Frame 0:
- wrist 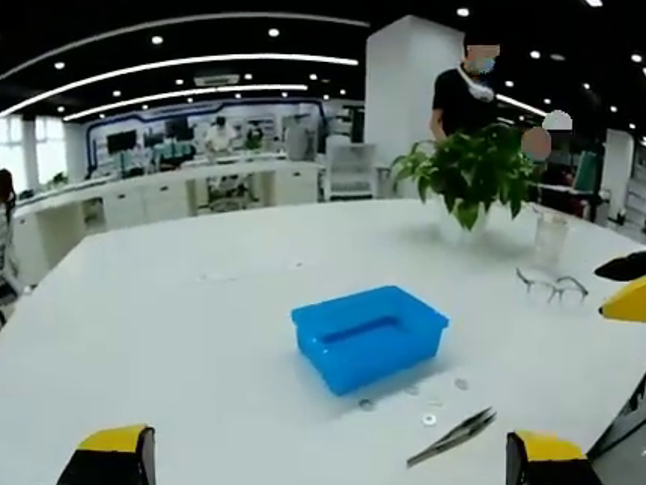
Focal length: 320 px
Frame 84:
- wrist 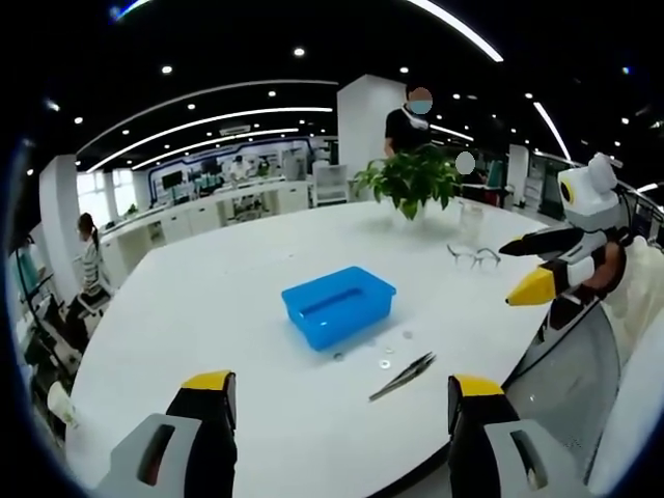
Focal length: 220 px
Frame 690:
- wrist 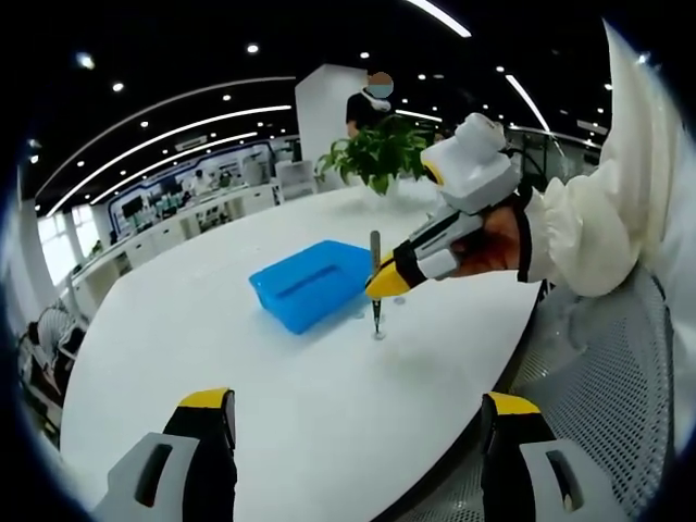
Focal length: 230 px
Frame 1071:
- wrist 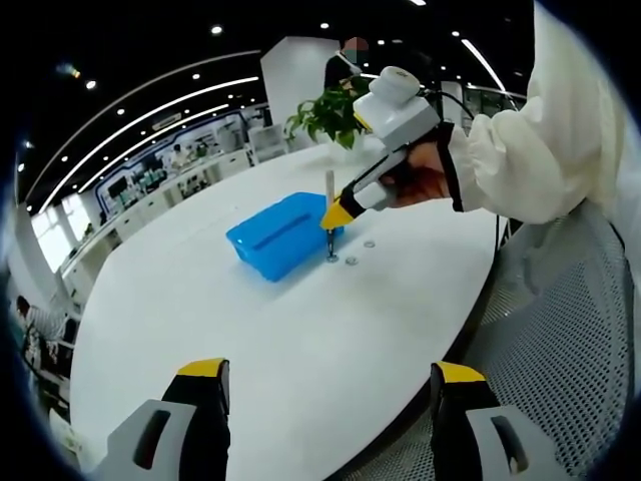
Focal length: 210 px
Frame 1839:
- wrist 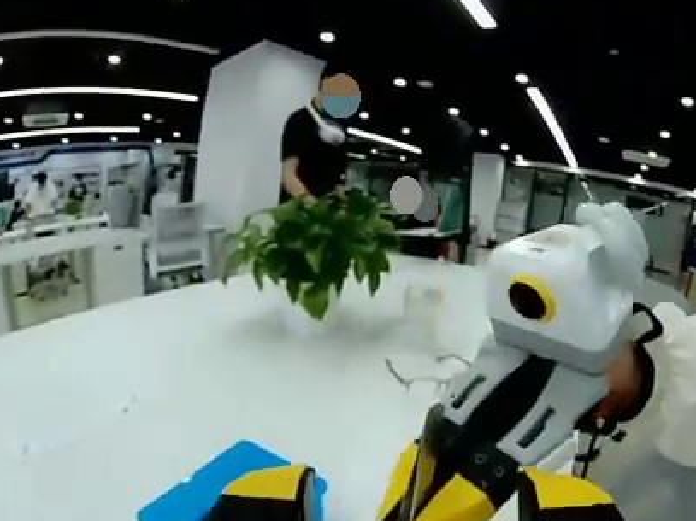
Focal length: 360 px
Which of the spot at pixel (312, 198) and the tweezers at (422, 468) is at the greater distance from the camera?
The spot at pixel (312, 198).
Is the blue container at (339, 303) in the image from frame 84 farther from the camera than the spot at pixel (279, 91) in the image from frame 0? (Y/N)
N.
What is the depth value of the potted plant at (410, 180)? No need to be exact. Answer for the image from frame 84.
Around 621 mm.
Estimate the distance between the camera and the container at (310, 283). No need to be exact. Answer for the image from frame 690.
Around 384 mm.
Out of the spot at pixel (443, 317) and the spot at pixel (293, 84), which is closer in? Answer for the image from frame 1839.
The spot at pixel (443, 317).
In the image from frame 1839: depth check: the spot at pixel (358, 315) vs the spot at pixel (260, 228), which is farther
The spot at pixel (358, 315).
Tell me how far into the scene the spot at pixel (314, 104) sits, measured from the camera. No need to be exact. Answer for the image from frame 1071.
Around 592 mm.
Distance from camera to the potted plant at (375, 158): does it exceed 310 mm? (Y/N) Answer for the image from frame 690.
Y.
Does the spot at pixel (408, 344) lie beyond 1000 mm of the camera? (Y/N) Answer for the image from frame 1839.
N.
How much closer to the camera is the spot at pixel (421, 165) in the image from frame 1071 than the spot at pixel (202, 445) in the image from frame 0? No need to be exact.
61 mm.
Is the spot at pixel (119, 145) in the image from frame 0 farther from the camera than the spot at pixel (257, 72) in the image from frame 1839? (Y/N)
Y.
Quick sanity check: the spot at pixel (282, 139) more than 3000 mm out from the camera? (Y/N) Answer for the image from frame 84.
Y.
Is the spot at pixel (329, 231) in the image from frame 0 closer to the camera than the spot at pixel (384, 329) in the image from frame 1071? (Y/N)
N.
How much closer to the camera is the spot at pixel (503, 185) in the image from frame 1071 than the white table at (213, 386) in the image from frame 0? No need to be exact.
184 mm.
